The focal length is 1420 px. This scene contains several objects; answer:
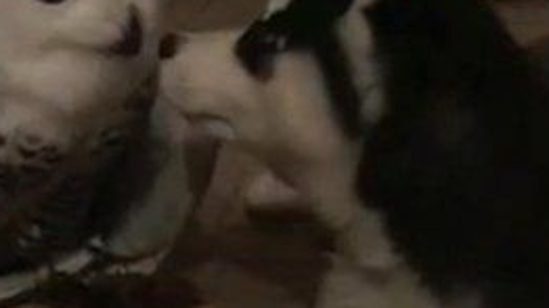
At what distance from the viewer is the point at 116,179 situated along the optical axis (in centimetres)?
151

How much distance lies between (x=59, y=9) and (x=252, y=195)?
543 millimetres

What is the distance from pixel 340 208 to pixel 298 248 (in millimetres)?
505

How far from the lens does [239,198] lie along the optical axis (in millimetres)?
1774

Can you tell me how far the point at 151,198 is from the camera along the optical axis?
1.52m

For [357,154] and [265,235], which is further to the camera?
[265,235]

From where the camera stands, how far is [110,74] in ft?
4.17

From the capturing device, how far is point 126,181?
1.51 m

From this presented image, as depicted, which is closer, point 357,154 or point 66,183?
point 357,154

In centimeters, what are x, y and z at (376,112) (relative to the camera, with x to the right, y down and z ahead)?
(8, -3, 109)

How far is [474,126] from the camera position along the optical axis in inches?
42.8

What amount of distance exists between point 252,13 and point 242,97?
4.05ft

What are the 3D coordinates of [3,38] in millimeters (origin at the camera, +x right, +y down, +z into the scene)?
(-234, -99, 1227)

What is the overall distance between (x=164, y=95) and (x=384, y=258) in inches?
10.8

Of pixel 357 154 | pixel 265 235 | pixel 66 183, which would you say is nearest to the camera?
pixel 357 154

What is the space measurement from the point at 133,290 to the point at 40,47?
1.00ft

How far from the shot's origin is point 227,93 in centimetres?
118

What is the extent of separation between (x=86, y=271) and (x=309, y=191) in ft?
1.30

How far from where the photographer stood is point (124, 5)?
1.24 m

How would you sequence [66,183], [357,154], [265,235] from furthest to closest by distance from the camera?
[265,235] > [66,183] > [357,154]

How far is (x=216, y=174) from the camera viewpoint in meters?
1.83

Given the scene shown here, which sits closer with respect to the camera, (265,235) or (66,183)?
(66,183)

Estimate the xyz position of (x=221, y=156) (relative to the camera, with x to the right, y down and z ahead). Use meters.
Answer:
(-0.07, 0.00, 1.86)
